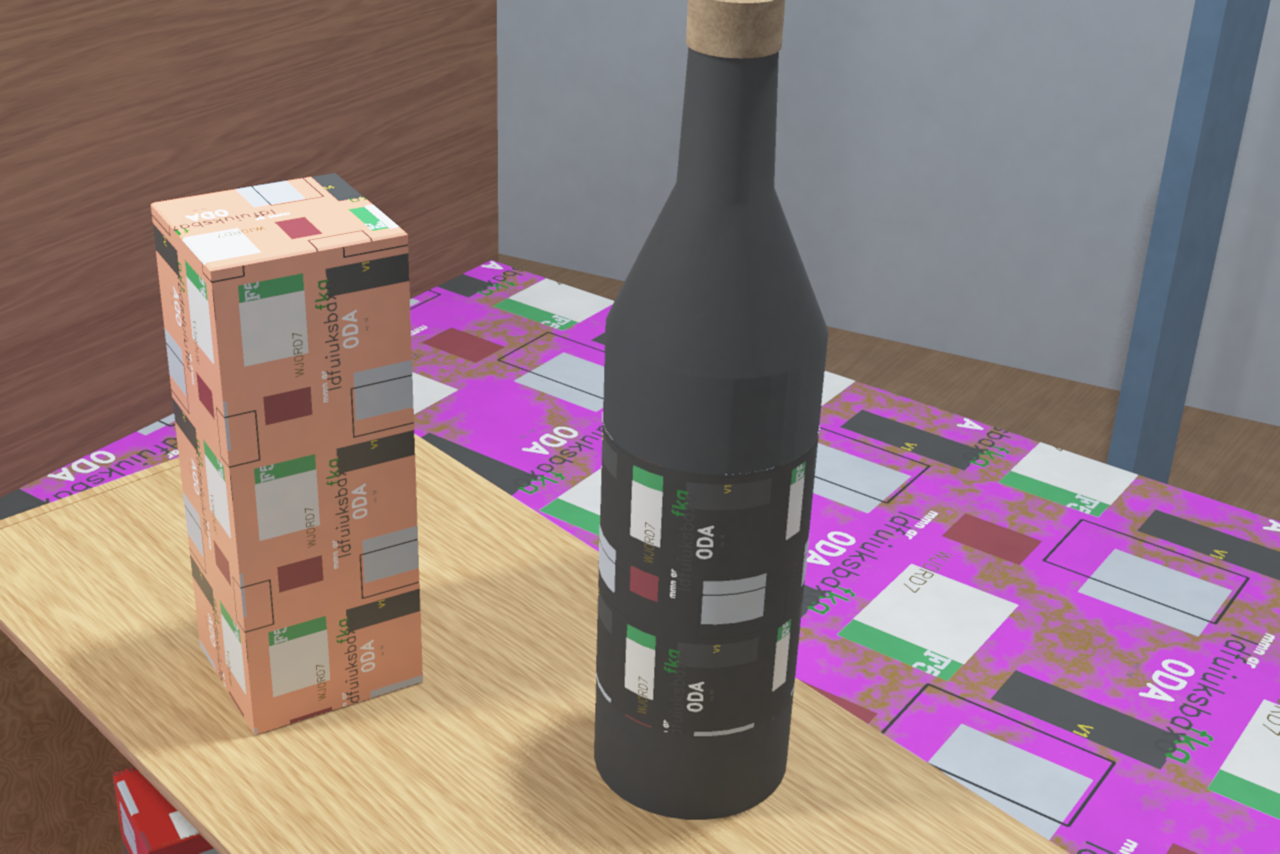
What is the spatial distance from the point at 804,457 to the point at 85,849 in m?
0.521

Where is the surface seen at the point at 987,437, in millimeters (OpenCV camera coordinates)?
(304, 9, 1505)

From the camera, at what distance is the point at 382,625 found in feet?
2.246

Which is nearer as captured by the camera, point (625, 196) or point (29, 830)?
point (29, 830)

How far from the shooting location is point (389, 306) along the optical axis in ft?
2.040

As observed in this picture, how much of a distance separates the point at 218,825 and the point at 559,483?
79.3cm

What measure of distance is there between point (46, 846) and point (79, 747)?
2.27 inches

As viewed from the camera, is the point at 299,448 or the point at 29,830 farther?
the point at 29,830

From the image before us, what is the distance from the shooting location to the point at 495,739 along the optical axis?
679mm

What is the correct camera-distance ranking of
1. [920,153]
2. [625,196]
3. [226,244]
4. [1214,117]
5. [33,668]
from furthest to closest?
[625,196] > [920,153] > [1214,117] > [33,668] > [226,244]

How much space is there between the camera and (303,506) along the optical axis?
64.0cm

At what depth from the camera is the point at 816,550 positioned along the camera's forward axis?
1.337 m

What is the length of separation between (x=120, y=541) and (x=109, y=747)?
155mm

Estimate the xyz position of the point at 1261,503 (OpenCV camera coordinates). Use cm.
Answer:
(112.7, 13.9, 311.9)

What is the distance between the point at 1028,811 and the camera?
1082mm

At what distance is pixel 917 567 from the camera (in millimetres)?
1321

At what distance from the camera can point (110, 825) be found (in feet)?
2.999

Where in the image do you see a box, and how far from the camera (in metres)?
(295, 441), 0.626 metres
